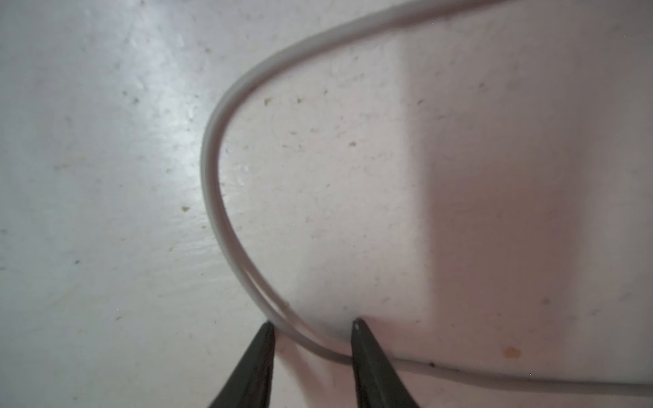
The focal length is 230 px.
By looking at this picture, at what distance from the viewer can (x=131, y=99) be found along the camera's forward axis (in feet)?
0.23

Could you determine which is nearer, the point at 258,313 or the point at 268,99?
the point at 268,99

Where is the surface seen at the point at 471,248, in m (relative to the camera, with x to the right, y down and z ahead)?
(0.059, 0.016, 0.085)

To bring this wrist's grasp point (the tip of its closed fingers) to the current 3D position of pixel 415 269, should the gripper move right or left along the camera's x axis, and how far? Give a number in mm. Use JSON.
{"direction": "right", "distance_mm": 40}

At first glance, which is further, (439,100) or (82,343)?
(82,343)

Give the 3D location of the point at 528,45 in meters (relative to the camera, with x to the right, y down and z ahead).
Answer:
(0.062, -0.042, 0.065)

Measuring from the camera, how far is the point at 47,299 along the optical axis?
0.302 feet

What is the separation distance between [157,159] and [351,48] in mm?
69

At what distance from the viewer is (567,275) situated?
0.289ft

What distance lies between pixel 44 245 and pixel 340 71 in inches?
4.77

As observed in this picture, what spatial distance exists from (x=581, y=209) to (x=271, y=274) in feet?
0.37

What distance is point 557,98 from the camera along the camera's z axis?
70mm

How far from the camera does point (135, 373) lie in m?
0.10

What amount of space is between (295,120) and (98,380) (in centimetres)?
14.2

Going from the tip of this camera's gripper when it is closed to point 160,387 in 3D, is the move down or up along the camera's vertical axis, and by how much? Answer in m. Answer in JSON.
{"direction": "down", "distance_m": 0.030}

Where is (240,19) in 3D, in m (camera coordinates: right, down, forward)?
(-0.020, -0.048, 0.064)

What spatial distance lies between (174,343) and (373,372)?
8.4cm

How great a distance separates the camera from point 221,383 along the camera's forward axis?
0.347ft

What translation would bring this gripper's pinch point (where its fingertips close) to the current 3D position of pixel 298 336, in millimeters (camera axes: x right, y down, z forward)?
(-5, 3, 3)

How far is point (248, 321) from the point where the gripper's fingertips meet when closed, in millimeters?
26

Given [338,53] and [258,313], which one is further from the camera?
[258,313]

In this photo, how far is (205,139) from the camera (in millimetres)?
73

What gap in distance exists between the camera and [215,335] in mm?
97

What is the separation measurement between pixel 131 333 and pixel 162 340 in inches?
0.51

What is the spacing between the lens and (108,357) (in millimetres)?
101
